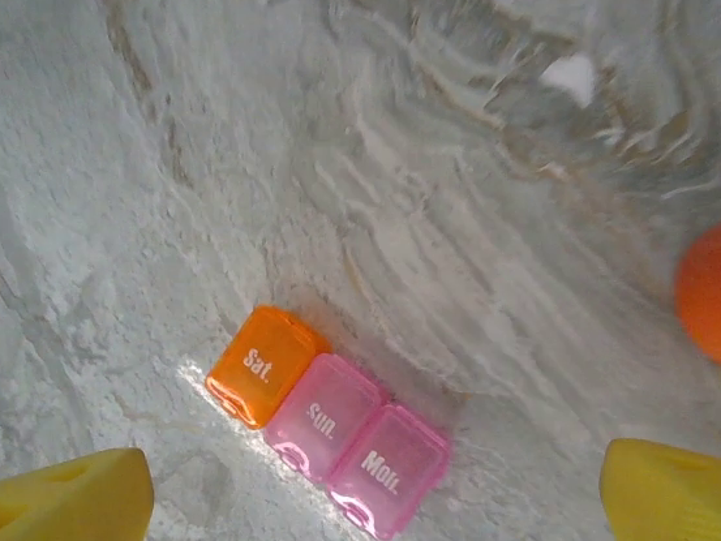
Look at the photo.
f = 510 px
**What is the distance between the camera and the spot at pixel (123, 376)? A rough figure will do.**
22 cm

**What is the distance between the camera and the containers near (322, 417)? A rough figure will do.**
17 cm

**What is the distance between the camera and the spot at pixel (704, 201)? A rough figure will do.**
18 cm

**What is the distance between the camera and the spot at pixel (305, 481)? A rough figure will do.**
20 cm

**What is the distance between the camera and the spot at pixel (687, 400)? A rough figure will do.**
17 cm

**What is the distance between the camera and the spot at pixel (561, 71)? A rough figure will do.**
19 cm

